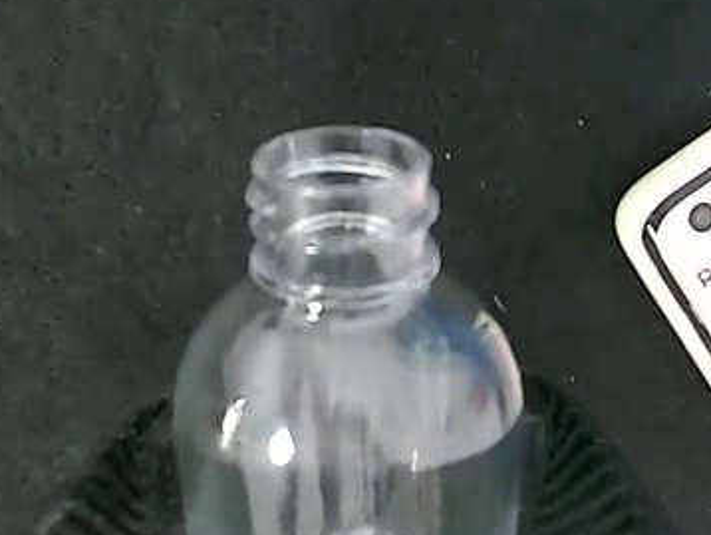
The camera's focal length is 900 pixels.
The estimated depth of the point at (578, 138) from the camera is 15.5 cm.
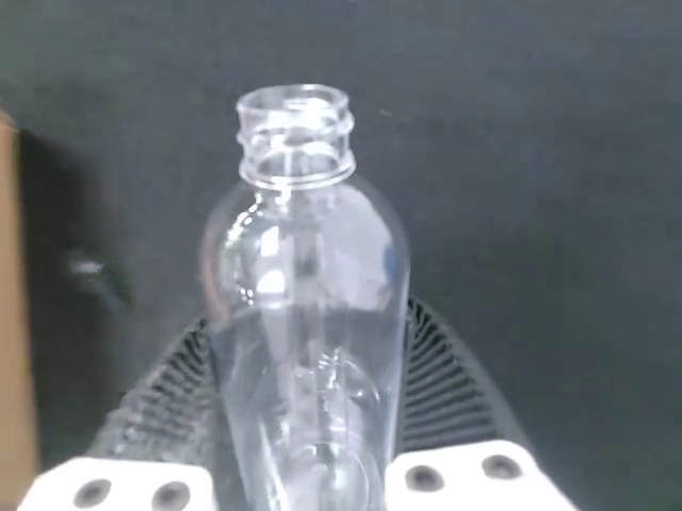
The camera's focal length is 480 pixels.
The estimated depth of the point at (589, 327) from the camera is 19.6 cm.
